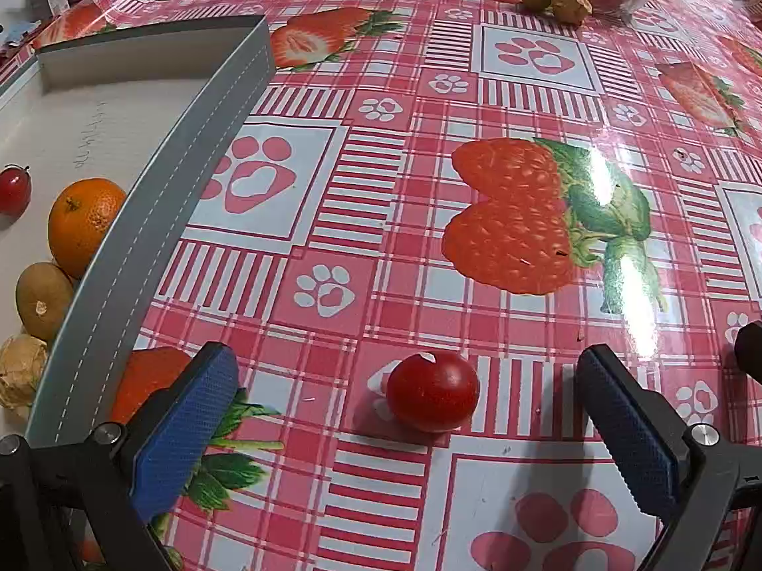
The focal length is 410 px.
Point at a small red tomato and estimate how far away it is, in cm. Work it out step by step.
Pixel: (434, 389)
Endpoints: (385, 392), (479, 392)
Apparent span = 479 - 385 = 94 px
True span ≈ 2.3 cm
Depth = focal length · true span / apparent span = 410 · 2.3 / 94 = 10.0 cm
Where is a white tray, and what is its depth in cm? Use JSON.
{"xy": [142, 106], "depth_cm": 18.6}
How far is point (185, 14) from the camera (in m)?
0.276
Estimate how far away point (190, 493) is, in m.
0.088
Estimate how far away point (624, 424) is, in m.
0.075
